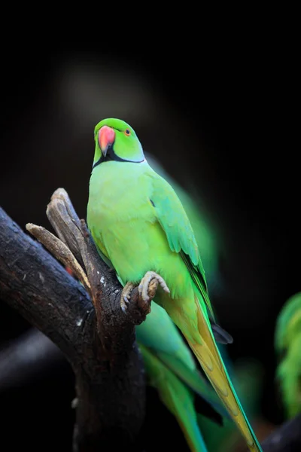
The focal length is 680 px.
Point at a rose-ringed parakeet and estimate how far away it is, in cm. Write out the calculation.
Location: (155, 249)
Edges: (96, 125), (254, 450)
Span in the image = sqrt((254 - 96)^2 + (450 - 125)^2) = 361 px
Real span ≈ 34.0 cm
Depth = focal length * real span / span in the image = 680 * 34.0 / 361 = 64.0 cm
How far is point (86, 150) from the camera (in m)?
0.827
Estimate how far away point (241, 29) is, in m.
0.901
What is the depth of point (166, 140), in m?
0.893
